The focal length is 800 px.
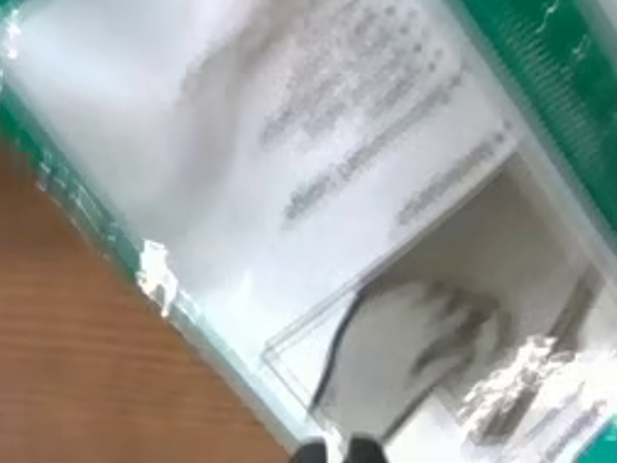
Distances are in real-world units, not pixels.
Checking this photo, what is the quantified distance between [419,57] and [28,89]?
6.2cm

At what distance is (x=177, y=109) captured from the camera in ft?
0.410

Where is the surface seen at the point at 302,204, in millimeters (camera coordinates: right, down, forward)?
(-1, -4, 126)

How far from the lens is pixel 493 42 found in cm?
12.7

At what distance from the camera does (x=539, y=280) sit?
0.132 meters

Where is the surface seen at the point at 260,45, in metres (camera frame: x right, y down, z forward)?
(-0.007, -0.029, 0.123)

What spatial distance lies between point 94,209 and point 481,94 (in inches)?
2.61

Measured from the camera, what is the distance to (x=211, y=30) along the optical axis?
123 millimetres

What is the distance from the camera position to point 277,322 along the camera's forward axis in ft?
0.422

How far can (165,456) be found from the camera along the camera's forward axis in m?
0.143

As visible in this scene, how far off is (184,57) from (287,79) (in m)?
0.016

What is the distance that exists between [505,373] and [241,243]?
0.049 m

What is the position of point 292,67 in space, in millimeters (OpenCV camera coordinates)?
(-2, -26, 124)

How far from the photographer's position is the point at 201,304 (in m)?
0.129

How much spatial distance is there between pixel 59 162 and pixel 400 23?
0.059 metres

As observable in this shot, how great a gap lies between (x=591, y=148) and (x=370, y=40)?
0.043 metres

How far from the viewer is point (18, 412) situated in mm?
139

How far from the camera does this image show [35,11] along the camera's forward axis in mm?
121
